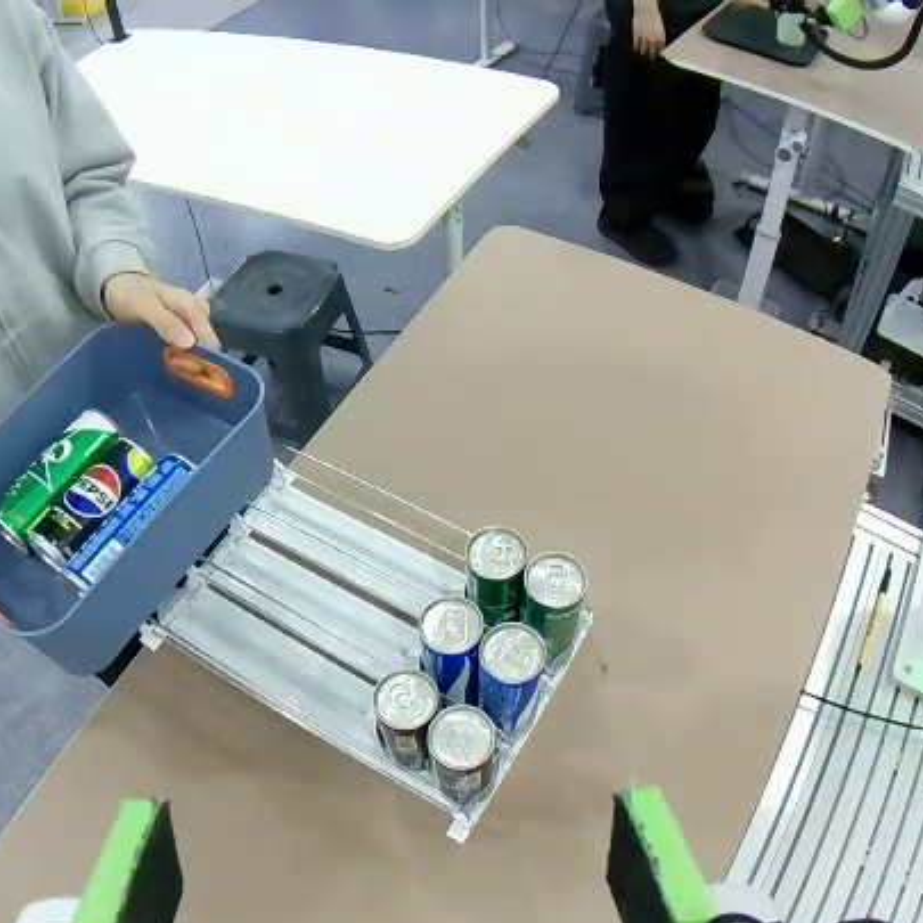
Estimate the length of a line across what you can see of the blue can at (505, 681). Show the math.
Physical size ≈ 4.8 cm
Edges: (479, 681), (541, 681)
Size in the image = 541 − 479 = 62 px
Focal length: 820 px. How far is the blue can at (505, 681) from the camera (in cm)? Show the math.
Distance from the camera = focal length × physical size ÷ size in the image = 820 × 4.8 ÷ 62 = 63.5 cm
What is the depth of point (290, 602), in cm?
81.5
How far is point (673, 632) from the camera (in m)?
0.773
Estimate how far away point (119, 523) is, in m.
0.678
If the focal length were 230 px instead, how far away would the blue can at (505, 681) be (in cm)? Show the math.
Distance from the camera = focal length × physical size ÷ size in the image = 230 × 4.8 ÷ 62 = 17.8 cm
